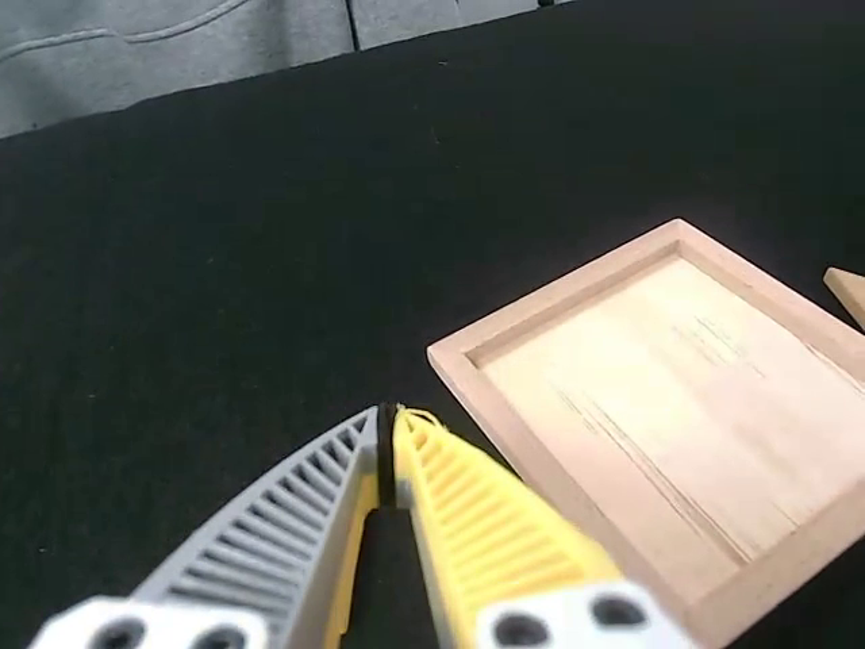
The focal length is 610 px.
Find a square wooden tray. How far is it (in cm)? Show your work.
Pixel: (649, 391)
Edges: (580, 268), (823, 567)
Span in pixels = sqrt((823 - 580)**2 + (567 - 268)**2) = 385 px
Actual span ~ 12.0 cm
Distance = focal length * actual span / span in pixels = 610 * 12.0 / 385 = 19.0 cm
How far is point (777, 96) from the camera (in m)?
0.291
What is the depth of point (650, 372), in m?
0.209
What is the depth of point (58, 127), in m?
0.357
